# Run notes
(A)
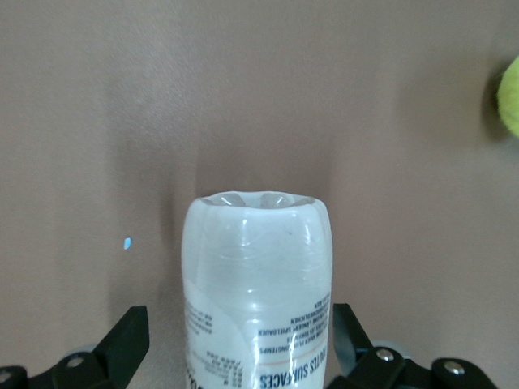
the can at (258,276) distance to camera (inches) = 5.1
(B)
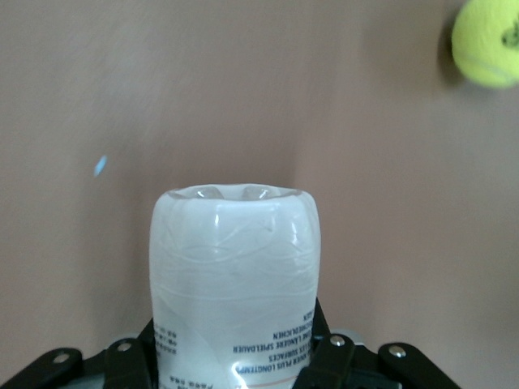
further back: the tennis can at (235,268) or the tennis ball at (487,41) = tennis ball
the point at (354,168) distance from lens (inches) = 8.8
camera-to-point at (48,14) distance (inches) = 6.3
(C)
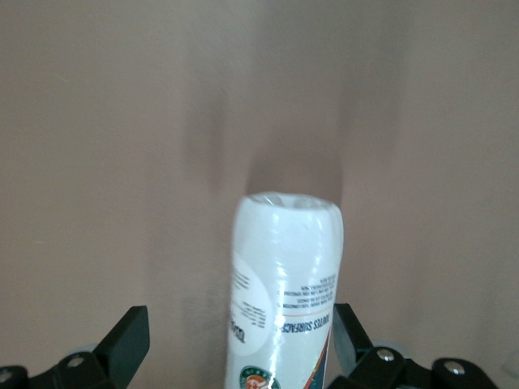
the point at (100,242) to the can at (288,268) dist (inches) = 6.6
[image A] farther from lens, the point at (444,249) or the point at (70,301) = point at (444,249)
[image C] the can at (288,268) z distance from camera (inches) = 7.6
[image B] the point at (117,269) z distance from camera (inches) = 7.4
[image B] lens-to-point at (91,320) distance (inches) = 7.5
